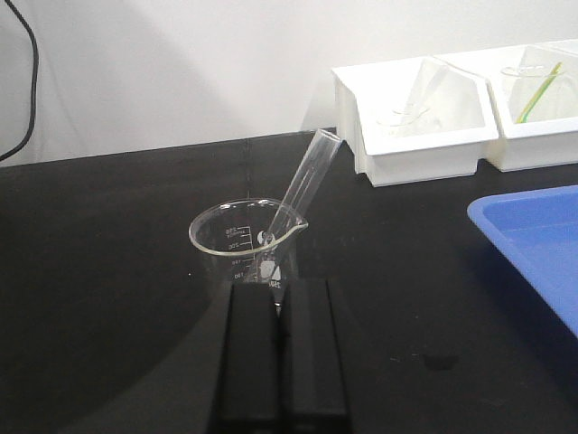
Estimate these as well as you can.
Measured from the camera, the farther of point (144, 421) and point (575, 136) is point (575, 136).
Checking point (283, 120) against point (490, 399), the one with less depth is point (490, 399).
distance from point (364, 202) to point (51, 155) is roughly 0.567 meters
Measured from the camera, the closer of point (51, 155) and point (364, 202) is point (364, 202).
